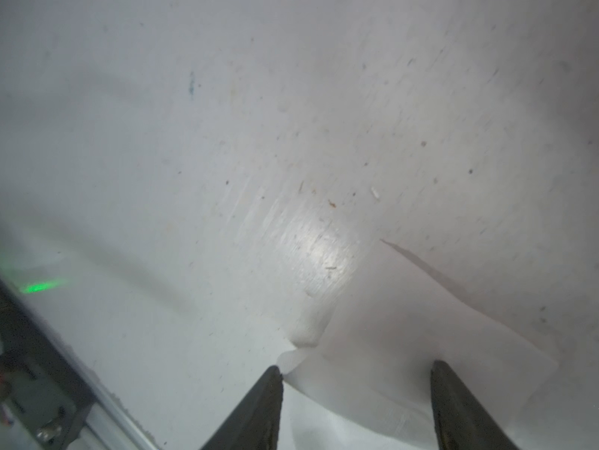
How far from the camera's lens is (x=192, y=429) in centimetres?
14.9

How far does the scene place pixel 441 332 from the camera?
0.272 feet

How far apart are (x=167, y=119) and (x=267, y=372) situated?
0.352 feet

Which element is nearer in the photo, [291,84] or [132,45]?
[291,84]

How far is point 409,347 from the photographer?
89 millimetres

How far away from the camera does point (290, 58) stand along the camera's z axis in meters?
0.094

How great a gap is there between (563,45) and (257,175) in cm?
10.3

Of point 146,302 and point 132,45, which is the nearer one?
point 132,45

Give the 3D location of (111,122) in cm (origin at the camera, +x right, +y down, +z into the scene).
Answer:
(-8.6, -4.4, 13.6)

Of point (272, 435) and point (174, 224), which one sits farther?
point (174, 224)

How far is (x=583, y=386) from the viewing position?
65 millimetres

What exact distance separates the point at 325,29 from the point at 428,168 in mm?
56

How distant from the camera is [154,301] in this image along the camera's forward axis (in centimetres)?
14.4

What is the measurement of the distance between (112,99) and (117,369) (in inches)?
5.57

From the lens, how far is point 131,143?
132 mm

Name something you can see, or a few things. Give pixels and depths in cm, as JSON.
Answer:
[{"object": "tissue", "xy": [411, 350], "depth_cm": 8.8}]

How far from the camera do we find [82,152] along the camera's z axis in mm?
148

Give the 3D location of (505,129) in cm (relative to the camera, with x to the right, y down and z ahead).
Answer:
(6.2, -2.7, 6.8)
